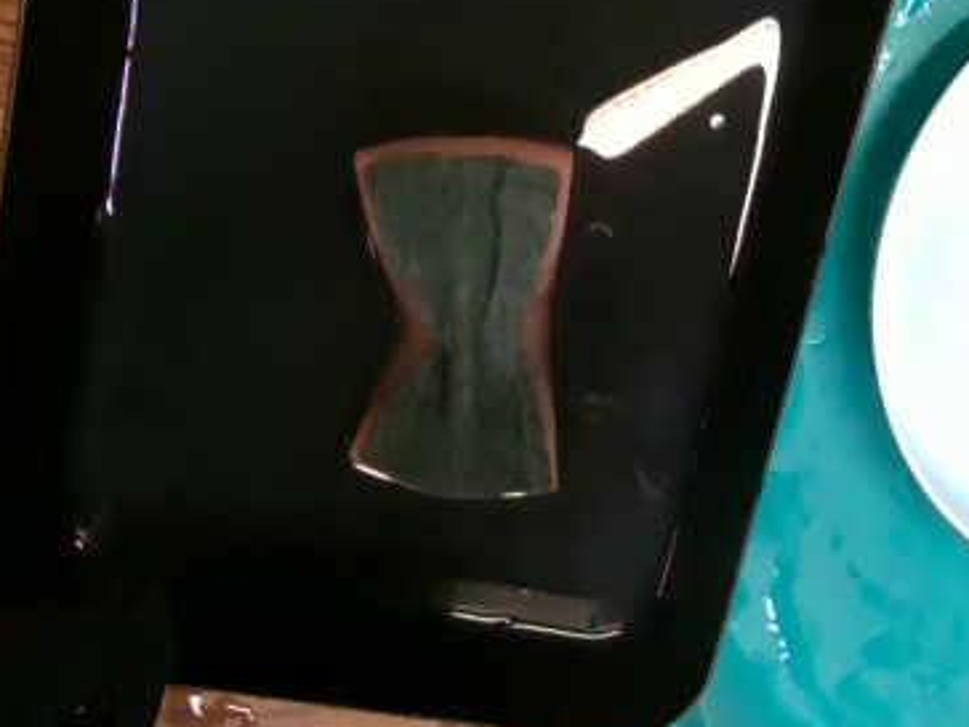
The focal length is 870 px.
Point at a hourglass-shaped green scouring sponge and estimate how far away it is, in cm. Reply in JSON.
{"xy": [464, 318], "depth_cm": 21.7}
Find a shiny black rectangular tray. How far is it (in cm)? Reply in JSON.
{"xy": [222, 78], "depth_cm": 22.1}
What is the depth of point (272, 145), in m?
0.225
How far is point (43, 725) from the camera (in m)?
0.074
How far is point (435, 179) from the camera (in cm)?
20.9
